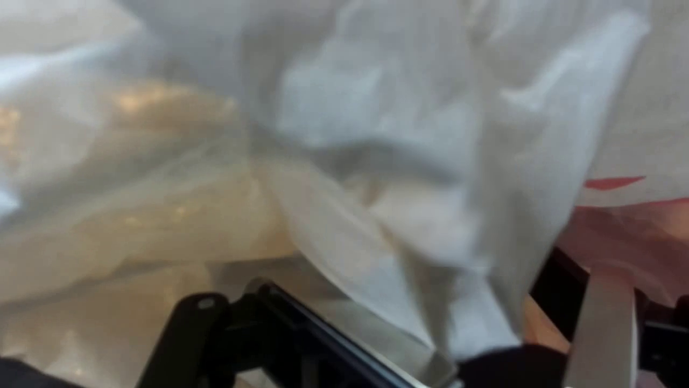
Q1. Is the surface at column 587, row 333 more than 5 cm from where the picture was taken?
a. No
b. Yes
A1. b

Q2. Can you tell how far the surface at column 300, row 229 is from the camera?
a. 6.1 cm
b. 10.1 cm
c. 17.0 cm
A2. c

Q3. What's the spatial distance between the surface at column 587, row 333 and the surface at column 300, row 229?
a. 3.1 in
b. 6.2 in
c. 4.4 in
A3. c

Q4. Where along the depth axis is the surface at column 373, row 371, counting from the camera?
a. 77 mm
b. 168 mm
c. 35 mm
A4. a

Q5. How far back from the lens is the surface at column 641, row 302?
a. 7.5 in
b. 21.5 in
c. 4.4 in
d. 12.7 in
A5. c

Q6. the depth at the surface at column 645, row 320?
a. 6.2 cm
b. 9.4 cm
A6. b

